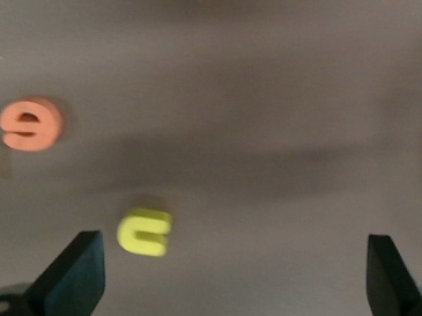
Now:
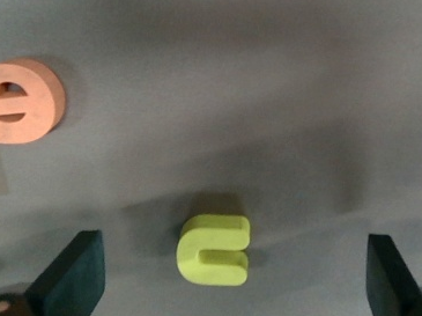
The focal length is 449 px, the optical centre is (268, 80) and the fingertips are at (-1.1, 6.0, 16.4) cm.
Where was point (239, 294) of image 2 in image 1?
[157, 262]
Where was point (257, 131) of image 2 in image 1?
[191, 151]
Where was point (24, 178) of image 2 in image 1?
[24, 171]
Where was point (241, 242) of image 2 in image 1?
[162, 229]
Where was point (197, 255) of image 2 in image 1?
[132, 233]
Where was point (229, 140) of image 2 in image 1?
[170, 158]
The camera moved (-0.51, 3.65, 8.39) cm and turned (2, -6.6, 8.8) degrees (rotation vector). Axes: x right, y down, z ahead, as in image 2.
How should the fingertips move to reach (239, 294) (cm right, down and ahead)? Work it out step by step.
In image 1: (157, 262)
Lens distortion: small
Without the rotation = (157, 262) rotated by (-2, 6.6, -8.8) degrees = (239, 288)
Shift in y = 288 - 294 = -6 px, too small to triangulate
Depth by eye ≈ 16.3 cm
Right of the camera = (x - centre x) · depth / focal length = (239 - 268) · 16.3 / 449 = -1.1 cm
Down from the camera = (y - centre y) · depth / focal length = (294 - 80) · 16.3 / 449 = 7.8 cm
Offset = (right, down, depth) - fingertips = (-1.1, 7.8, 16.3) - (-1.1, 6.0, 16.4) = (0.0, 1.8, -0.1) cm
Between the fingers? no
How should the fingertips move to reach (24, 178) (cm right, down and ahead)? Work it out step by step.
In image 1: (24, 171)
Lens distortion: small
Without the rotation = (24, 171) rotated by (-2, 6.6, -8.8) degrees = (102, 213)
Shift in x = 102 - 24 = 78 px
Pixels from centre = 102 - 268 = -166 px
Depth = (focal length · move right - pixels from centre · move ahead) / shift = (449 · (-0.51) - (-166) · 8.39) / 78 = (-228.99 - (-1392.74)) / 78 = 1163.75 / 78 = 14.9 cm
Right of the camera = (x - centre x) · depth / focal length = (24 - 268) · 14.9 / 449 = -8.1 cm
Down from the camera = (y - centre y) · depth / focal length = (178 - 80) · 14.9 / 449 = 3.3 cm
Offset = (right, down, depth) - fingertips = (-8.1, 3.3, 14.9) - (-1.1, 6.0, 16.4) = (-7.0, -2.7, -1.5) cm
Between the fingers? no
